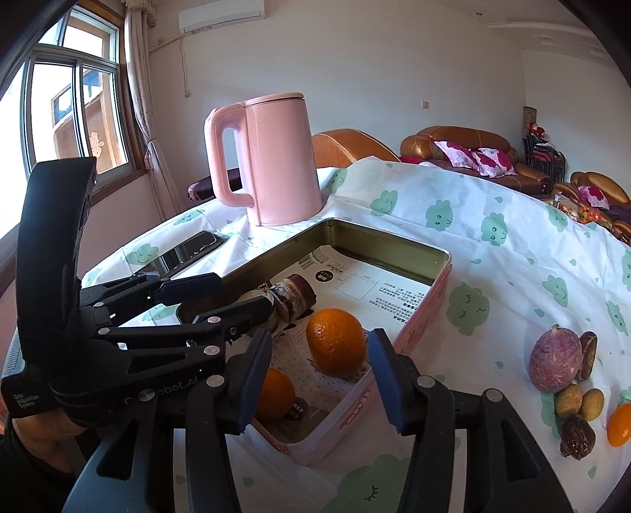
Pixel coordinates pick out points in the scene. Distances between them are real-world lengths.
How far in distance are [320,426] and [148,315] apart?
23.8 cm

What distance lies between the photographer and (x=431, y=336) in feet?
0.589

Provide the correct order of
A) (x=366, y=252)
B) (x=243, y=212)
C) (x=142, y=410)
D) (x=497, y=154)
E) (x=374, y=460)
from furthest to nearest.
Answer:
(x=497, y=154) > (x=243, y=212) > (x=366, y=252) > (x=374, y=460) > (x=142, y=410)

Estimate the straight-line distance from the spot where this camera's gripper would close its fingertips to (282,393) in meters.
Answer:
0.042

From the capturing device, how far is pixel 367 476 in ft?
0.330

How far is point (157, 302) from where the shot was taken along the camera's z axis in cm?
14.6

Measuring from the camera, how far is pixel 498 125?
2351 mm

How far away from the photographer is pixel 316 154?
143.4 centimetres

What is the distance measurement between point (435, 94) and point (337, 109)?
1313 millimetres

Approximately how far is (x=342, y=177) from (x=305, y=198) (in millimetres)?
103

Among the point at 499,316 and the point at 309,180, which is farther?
the point at 309,180

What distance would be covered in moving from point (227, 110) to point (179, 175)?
211.9 centimetres

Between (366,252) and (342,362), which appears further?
(366,252)

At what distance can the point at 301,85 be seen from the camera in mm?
1791

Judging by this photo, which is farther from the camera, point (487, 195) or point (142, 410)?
point (487, 195)

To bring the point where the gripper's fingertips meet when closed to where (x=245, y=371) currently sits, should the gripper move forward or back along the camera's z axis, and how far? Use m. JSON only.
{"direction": "back", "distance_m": 0.052}

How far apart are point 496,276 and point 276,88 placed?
2369 millimetres

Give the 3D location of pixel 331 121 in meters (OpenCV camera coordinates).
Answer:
(0.128, -1.485, 2.061)

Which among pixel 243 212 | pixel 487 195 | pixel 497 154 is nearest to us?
pixel 487 195

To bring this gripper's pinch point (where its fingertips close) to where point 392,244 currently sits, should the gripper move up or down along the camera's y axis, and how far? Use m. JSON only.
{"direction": "up", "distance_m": 0.065}

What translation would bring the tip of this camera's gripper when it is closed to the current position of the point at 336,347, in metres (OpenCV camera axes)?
(0.010, 0.009, 0.011)

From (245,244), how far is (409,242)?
9.03 inches

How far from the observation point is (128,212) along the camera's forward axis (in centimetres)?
135.6

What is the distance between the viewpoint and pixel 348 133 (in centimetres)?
127.1

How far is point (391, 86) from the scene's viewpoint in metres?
1.944

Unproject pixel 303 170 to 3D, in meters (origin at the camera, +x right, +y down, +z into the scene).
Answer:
(-0.024, -0.163, 0.365)

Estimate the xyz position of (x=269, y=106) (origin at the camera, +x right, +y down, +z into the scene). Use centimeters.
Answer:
(-7.1, -23.9, 28.7)
